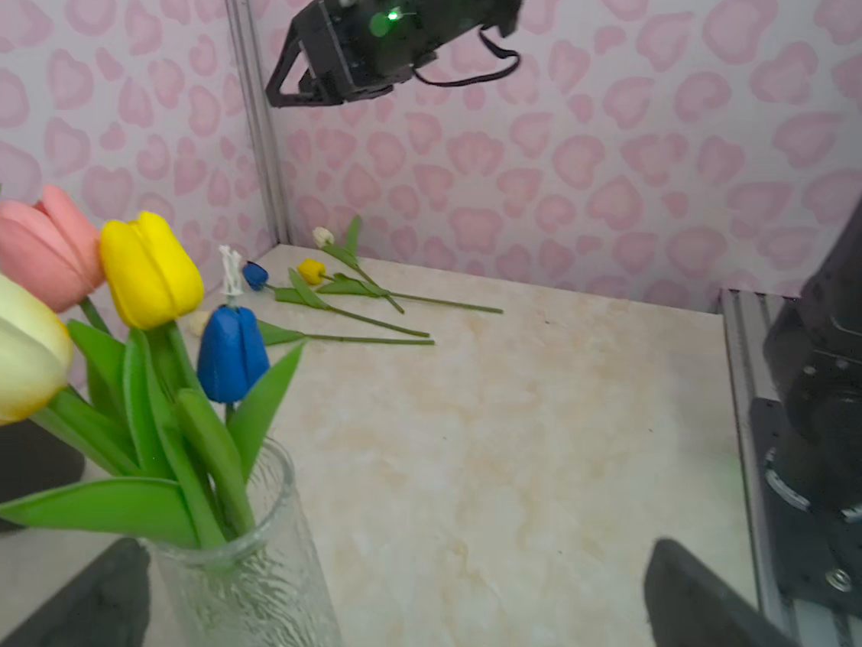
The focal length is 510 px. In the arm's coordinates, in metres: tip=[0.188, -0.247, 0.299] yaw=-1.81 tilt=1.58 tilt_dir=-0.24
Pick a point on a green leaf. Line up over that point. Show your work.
Green leaf: pixel (111, 505)
Going straight down, the gripper lands: below the image
Gap right in the image ~ -0.097 m
Gap up in the image ~ 0.063 m
Image right, in the arm's axes = (cos(yaw), sin(yaw)) = (cos(-1.81), sin(-1.81)) = (-0.237, -0.972)
Image up, in the arm's axes = (-sin(yaw), cos(yaw)) = (0.972, -0.237)
Move = gap right * image right + gap up * image up = -0.097 * (-0.237, -0.972) + 0.063 * (0.972, -0.237) = (0.084, 0.079) m
Goal = tip + move = (0.188, -0.247) + (0.084, 0.079) = (0.272, -0.168) m
Length of the move = sqrt(0.084**2 + 0.079**2) = 0.115 m
Already lined up (within 0.02 m)? 0.115 >= 0.02, so no
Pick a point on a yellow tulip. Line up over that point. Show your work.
Yellow tulip: pixel (152, 276)
Going straight down, the gripper lands: below the image
Gap right in the image ~ -0.090 m
Gap up in the image ~ 0.119 m
Image right, in the arm's axes = (cos(yaw), sin(yaw)) = (cos(-1.81), sin(-1.81)) = (-0.237, -0.972)
Image up, in the arm's axes = (-sin(yaw), cos(yaw)) = (0.972, -0.237)
Move = gap right * image right + gap up * image up = -0.090 * (-0.237, -0.972) + 0.119 * (0.972, -0.237) = (0.137, 0.059) m
Goal = tip + move = (0.188, -0.247) + (0.137, 0.059) = (0.325, -0.188) m
Length of the move = sqrt(0.137**2 + 0.059**2) = 0.149 m
Already lined up (within 0.02 m)? 0.149 >= 0.02, so no
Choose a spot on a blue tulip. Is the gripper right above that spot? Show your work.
Blue tulip: pixel (234, 362)
Going straight down, the gripper lands: below the image
Gap right in the image ~ -0.072 m
Gap up in the image ~ 0.132 m
Image right, in the arm's axes = (cos(yaw), sin(yaw)) = (cos(-1.81), sin(-1.81)) = (-0.237, -0.972)
Image up, in the arm's axes = (-sin(yaw), cos(yaw)) = (0.972, -0.237)
Move = gap right * image right + gap up * image up = -0.072 * (-0.237, -0.972) + 0.132 * (0.972, -0.237) = (0.145, 0.039) m
Goal = tip + move = (0.188, -0.247) + (0.145, 0.039) = (0.333, -0.208) m
Length of the move = sqrt(0.145**2 + 0.039**2) = 0.150 m
Lined up (within 0.02 m)? 0.150 >= 0.02, so no
